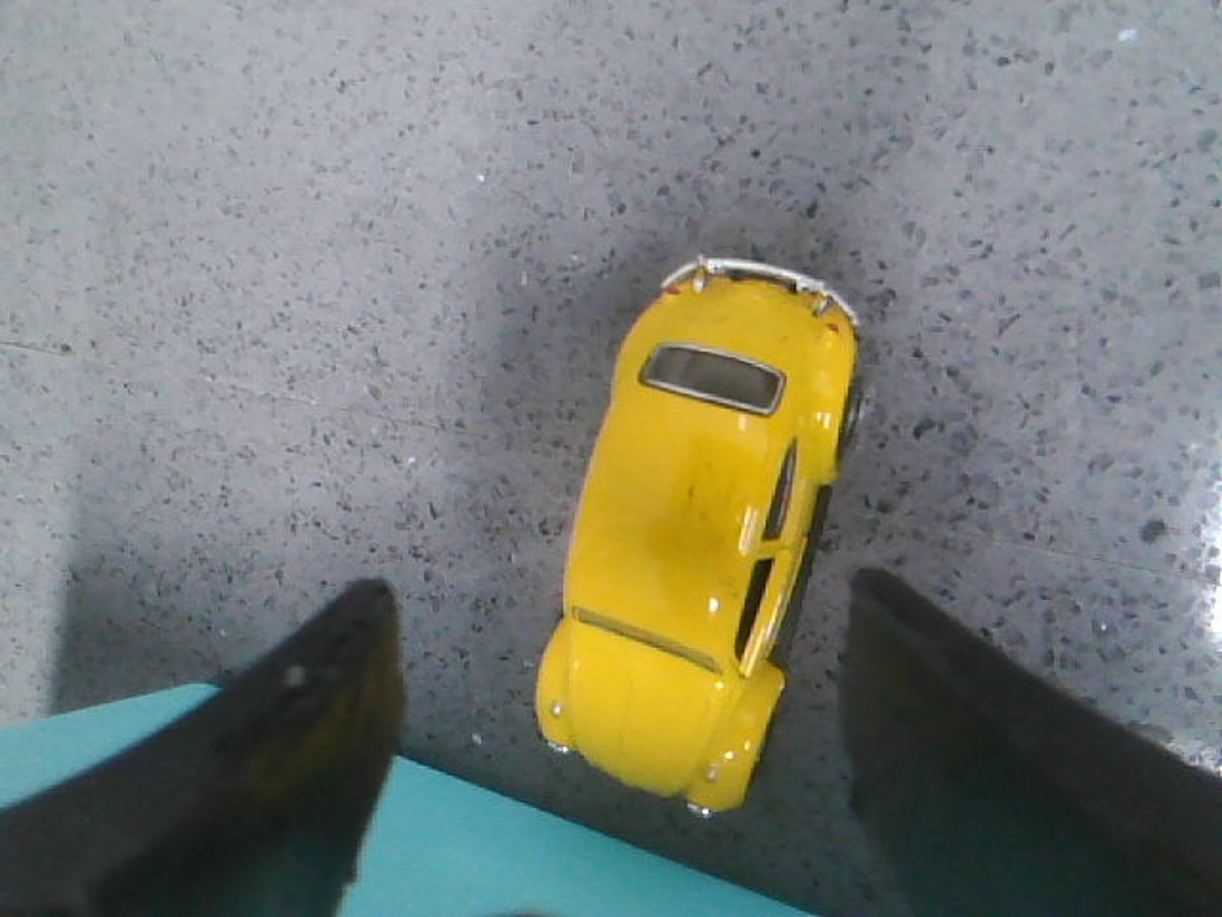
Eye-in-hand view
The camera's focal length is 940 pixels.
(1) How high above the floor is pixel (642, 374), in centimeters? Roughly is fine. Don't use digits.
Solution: Three centimetres
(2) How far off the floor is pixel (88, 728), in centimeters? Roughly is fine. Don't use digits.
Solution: Five centimetres
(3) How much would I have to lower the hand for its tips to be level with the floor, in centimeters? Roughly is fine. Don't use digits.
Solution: Eight centimetres
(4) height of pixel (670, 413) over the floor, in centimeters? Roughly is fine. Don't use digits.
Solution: Three centimetres
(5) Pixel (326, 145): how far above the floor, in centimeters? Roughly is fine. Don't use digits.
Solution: Zero centimetres
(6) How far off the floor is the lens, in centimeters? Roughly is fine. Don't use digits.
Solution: Nineteen centimetres
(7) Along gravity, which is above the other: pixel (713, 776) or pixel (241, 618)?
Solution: Pixel (713, 776)
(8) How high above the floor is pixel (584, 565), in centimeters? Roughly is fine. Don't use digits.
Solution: Four centimetres
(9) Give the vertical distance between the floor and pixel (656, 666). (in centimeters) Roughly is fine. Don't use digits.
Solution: Three centimetres
